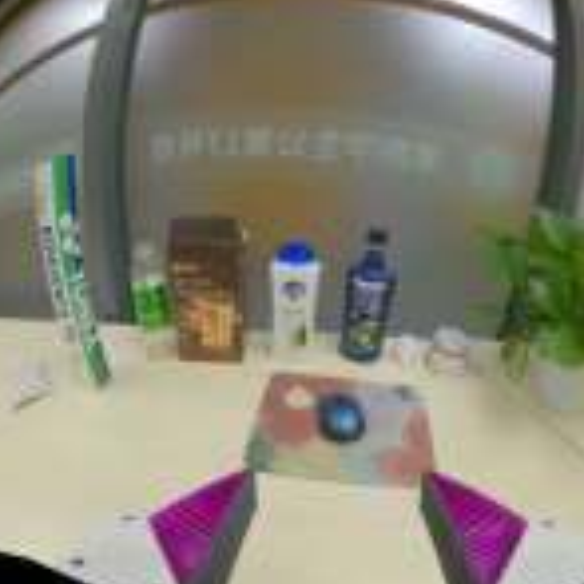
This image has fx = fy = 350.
[request] Guess how far point (423, 323) is from the lens.
A: 1298mm
B: 2152mm
C: 784mm
[reply] C
[request] Guess how far point (109, 395) is from the lens.
A: 281mm
B: 1663mm
C: 509mm
D: 920mm
[reply] C
[request] Guess how far point (113, 470) is from the lens.
A: 2708mm
B: 723mm
C: 374mm
D: 1400mm
[reply] C
[request] Guess how far point (550, 454) is from the lens.
A: 200mm
B: 384mm
C: 736mm
D: 105mm
[reply] B
[request] Guess how far point (379, 168) is from the lens.
A: 1330mm
B: 649mm
C: 317mm
D: 2726mm
[reply] B
[request] Guess how far point (363, 292) is from the lens.
A: 552mm
B: 288mm
C: 150mm
[reply] A
[request] Has point (423, 117) got more than 300mm of space between it and the camera?
A: Yes
B: No
[reply] A
[request] Any idea how far point (109, 395) is from point (423, 117)?
A: 764mm
B: 513mm
C: 345mm
[reply] A
